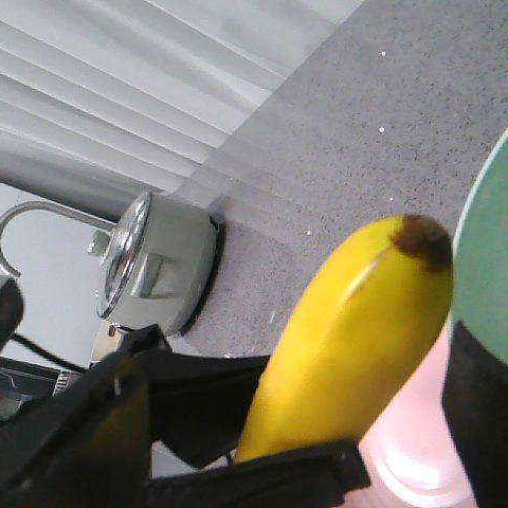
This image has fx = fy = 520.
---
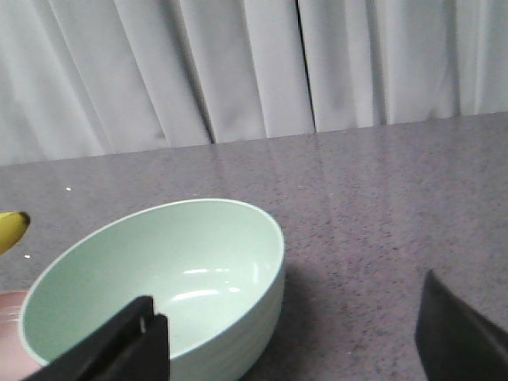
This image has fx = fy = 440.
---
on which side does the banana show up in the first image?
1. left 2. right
2
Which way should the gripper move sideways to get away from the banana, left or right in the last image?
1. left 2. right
2
